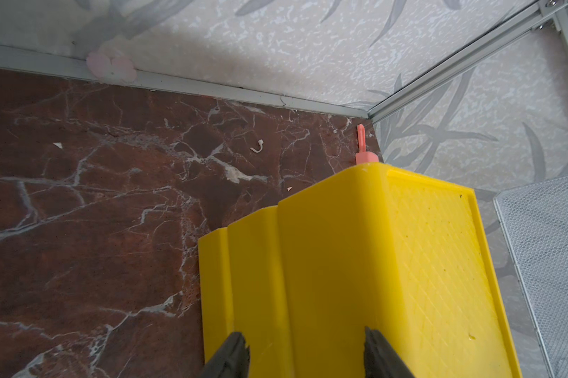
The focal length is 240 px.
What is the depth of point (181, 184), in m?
0.268
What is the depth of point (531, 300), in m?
0.428
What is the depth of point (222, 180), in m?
0.303
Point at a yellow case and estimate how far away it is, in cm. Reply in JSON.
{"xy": [368, 251], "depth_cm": 10.2}
